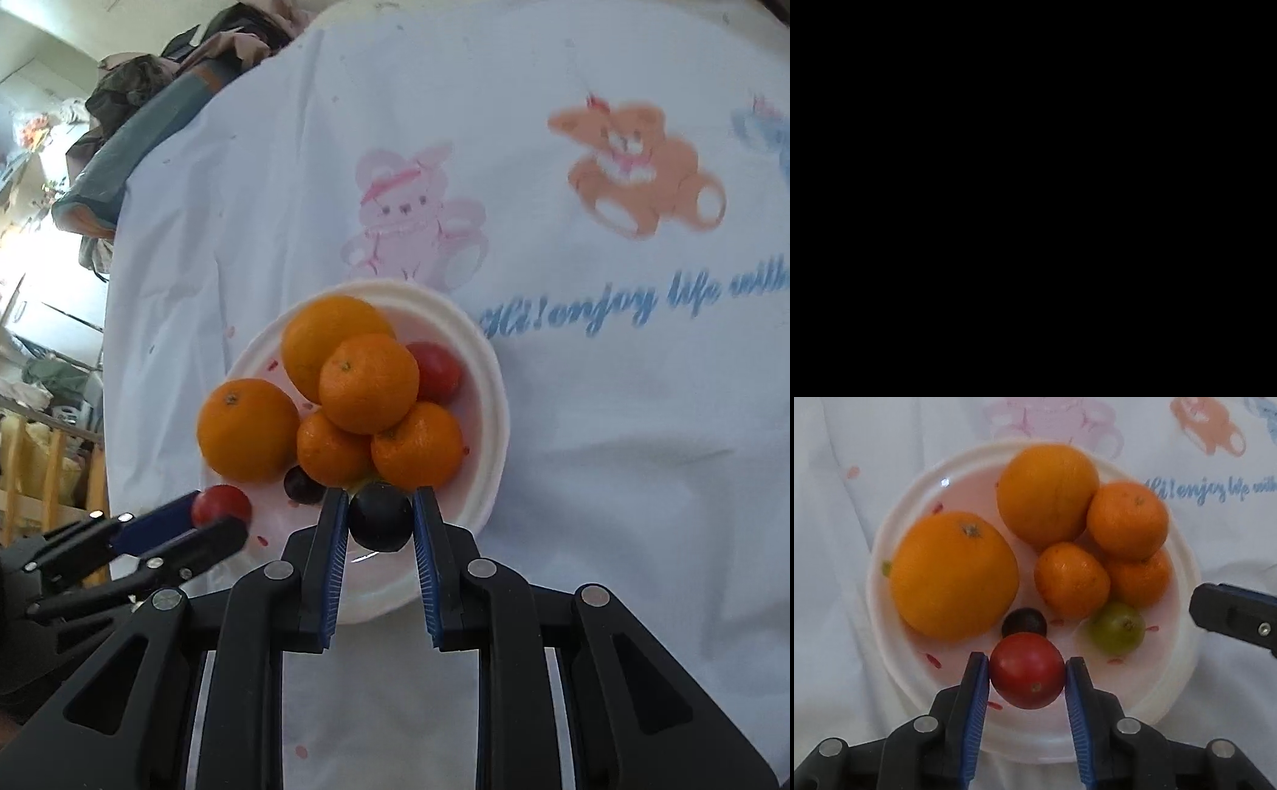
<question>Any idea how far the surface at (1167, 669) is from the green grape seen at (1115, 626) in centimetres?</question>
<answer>4.4</answer>
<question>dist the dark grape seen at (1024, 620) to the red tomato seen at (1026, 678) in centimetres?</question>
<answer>6.0</answer>
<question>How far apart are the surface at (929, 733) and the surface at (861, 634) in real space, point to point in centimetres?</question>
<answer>10.2</answer>
